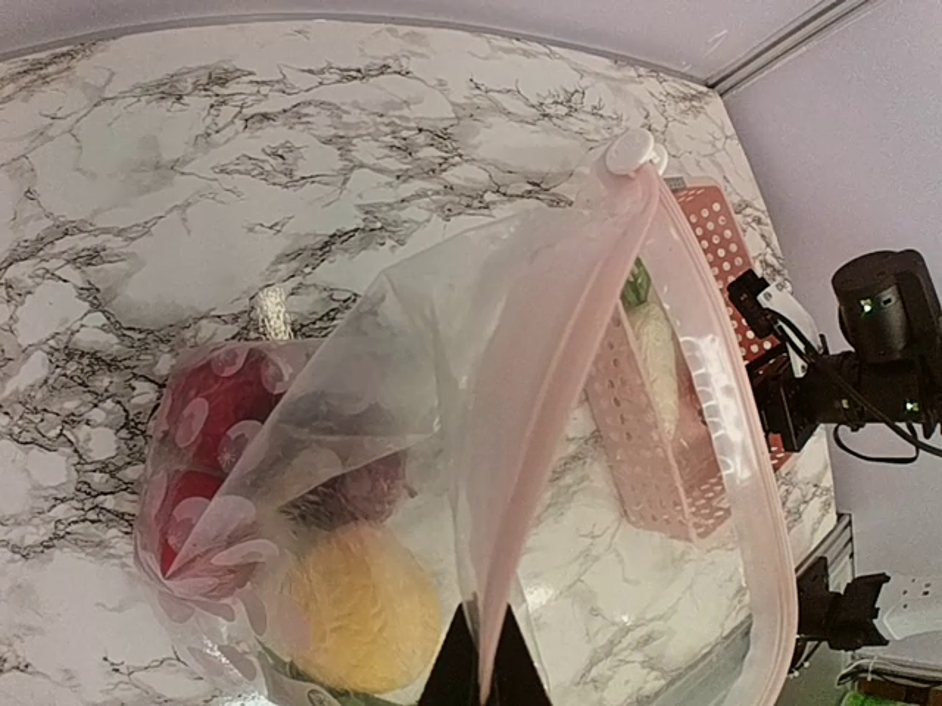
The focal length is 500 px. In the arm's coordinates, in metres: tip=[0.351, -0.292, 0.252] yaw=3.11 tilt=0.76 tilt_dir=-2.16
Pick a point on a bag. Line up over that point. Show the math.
Bag: at (318, 574)
Spot straight below the gripper: (359, 539)
Gap right in the image ≈ -0.019 m
Gap up in the image ≈ -0.015 m
Image right, in the arm's axes = (cos(yaw), sin(yaw)) = (cos(3.11), sin(3.11)) = (-1.000, 0.032)
Image up, in the arm's axes = (-sin(yaw), cos(yaw)) = (-0.032, -1.000)
Move = gap right * image right + gap up * image up = -0.019 * (-1.000, 0.032) + (-0.015) * (-0.032, -1.000) = (0.019, 0.014) m
Goal = tip + move = (0.351, -0.292) + (0.019, 0.014) = (0.370, -0.278) m
Length of the move = sqrt(0.019^2 + 0.014^2) = 0.024 m
Lined up before moving (within 0.02 m)? 0.024 >= 0.02, so no
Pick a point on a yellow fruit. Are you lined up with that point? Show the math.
Yellow fruit: at (364, 594)
Spot straight below the gripper: (359, 539)
Gap right in the image ≈ -0.001 m
Gap up in the image ≈ -0.021 m
Image right, in the arm's axes = (cos(yaw), sin(yaw)) = (cos(3.11), sin(3.11)) = (-1.000, 0.032)
Image up, in the arm's axes = (-sin(yaw), cos(yaw)) = (-0.032, -1.000)
Move = gap right * image right + gap up * image up = -0.001 * (-1.000, 0.032) + (-0.021) * (-0.032, -1.000) = (0.002, 0.021) m
Goal = tip + move = (0.351, -0.292) + (0.002, 0.021) = (0.353, -0.271) m
Length of the move = sqrt(0.002^2 + 0.021^2) = 0.021 m
Lined up (within 0.02 m)? 0.021 >= 0.02, so no
